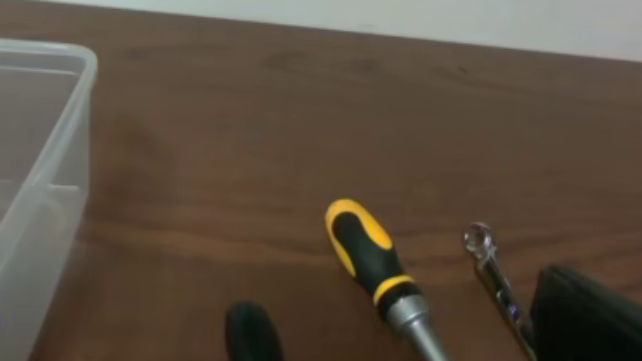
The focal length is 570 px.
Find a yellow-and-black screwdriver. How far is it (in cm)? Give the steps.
Position in the image: (360, 238)
Opposite edges: (379, 310), (415, 284)
Size in pixels = √((415 - 379)² + (310 - 284)²) = 44 px
Physical size ≈ 2.3 cm
Distance from the camera = focal length × physical size / size in pixels = 570 × 2.3 / 44 = 29.8 cm
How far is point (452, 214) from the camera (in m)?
0.376
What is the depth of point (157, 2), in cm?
59.4
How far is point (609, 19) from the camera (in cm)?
59.8
